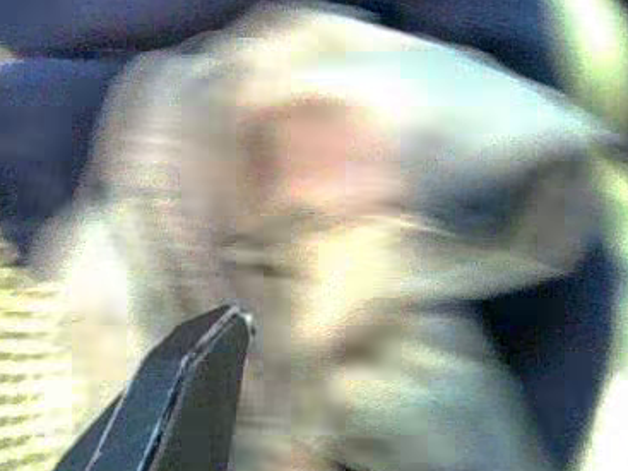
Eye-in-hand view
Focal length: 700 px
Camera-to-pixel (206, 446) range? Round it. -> 9 centimetres
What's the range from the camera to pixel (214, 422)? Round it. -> 10 centimetres
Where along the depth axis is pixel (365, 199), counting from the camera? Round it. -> 13 centimetres
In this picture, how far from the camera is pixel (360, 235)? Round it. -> 13 centimetres
